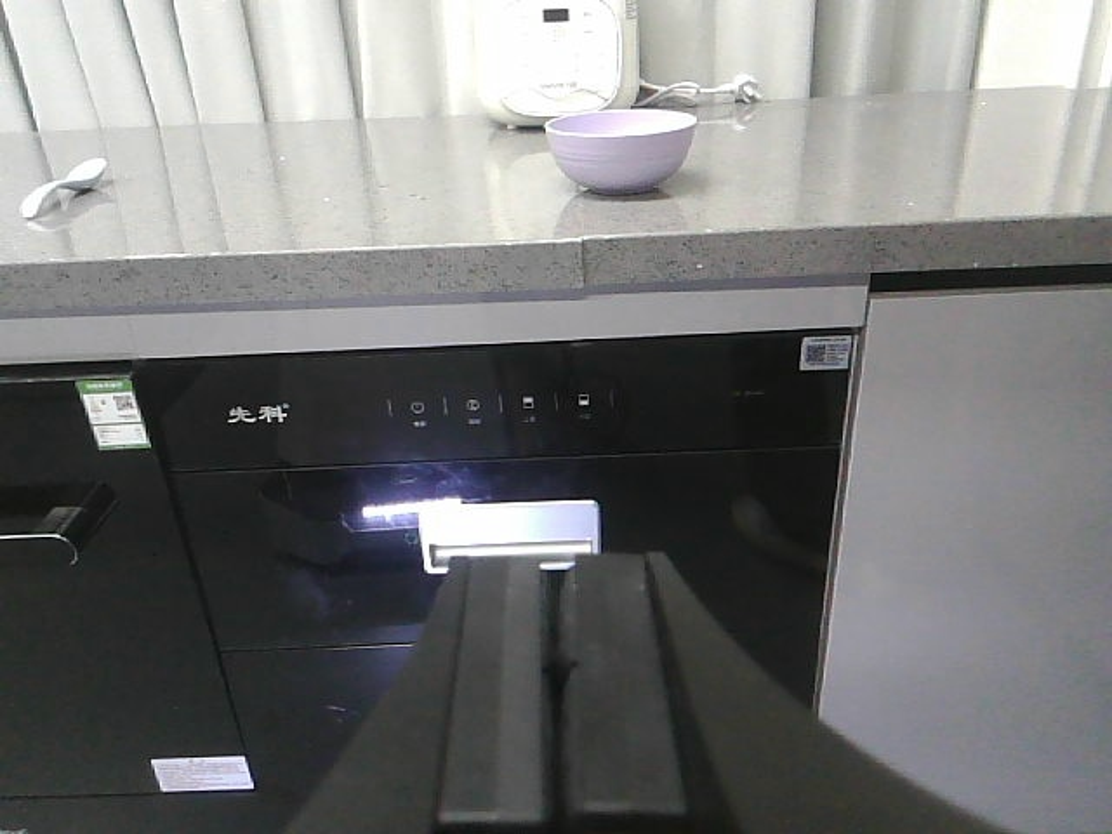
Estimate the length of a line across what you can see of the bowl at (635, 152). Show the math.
Real size ≈ 11.6 cm
Edge pixels: (551, 152), (687, 152)
Size in pixels = 687 - 551 = 136 px
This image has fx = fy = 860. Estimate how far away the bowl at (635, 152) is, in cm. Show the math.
Distance = focal length * real size / size in pixels = 860 * 11.6 / 136 = 73.4 cm
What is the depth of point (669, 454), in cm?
75.8
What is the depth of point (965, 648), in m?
0.851
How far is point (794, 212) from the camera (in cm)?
69.1
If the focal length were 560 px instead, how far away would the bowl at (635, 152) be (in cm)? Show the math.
Distance = focal length * real size / size in pixels = 560 * 11.6 / 136 = 47.8 cm
